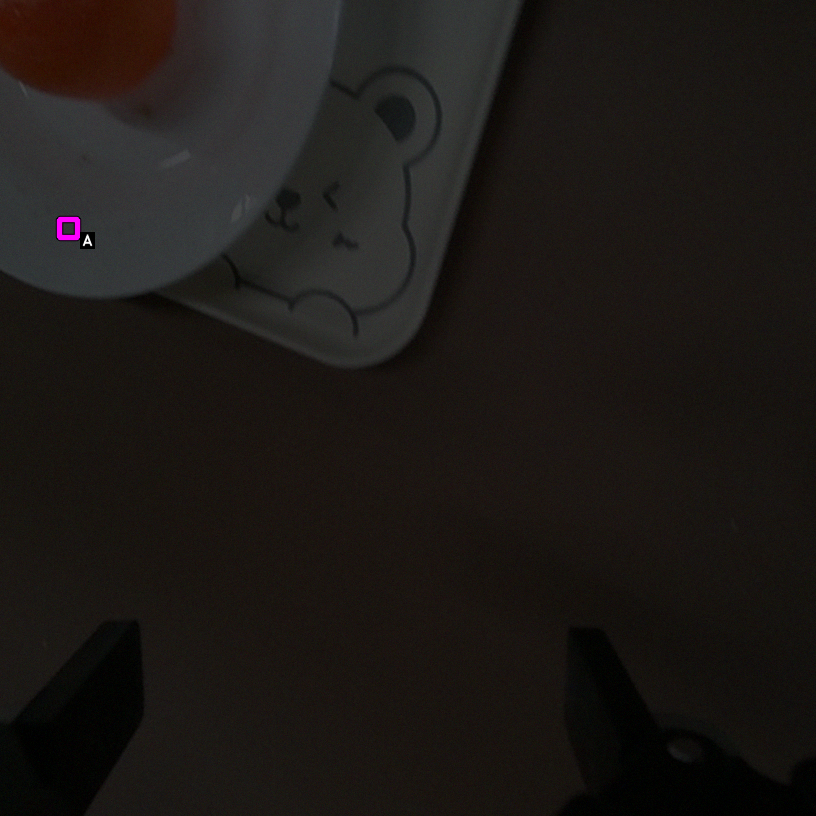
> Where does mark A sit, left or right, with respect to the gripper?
Left.
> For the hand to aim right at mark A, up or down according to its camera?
Up, as the camera sees it.
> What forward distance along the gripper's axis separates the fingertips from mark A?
156 mm from the fingertips.
